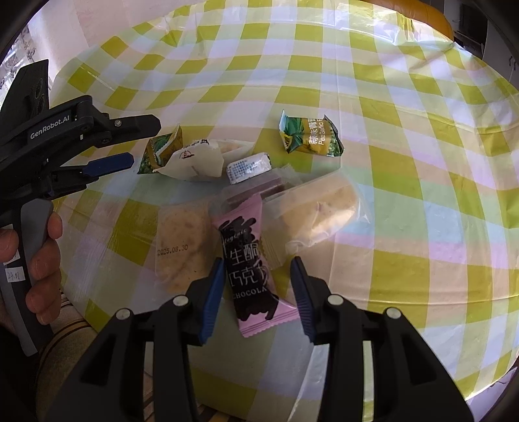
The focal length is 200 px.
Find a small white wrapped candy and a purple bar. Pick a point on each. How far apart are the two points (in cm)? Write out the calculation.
Small white wrapped candy: pixel (248, 167), depth ~ 14.7 cm
Purple bar: pixel (259, 186), depth ~ 14.4 cm
Difference in the image plane ~ 1.7 cm
Depth difference = 14.7 - 14.4 = 0.3 cm
Straight-line distance = sqrt(difference in the image plane**2 + depth difference**2) = sqrt(1.7**2 + 0.3**2) = 1.7 cm
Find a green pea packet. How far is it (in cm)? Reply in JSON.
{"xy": [310, 136], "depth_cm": 15.8}
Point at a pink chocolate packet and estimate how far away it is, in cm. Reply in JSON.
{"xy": [250, 259], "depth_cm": 11.1}
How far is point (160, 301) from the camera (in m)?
0.127
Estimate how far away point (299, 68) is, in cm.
26.5
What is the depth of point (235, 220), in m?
0.129
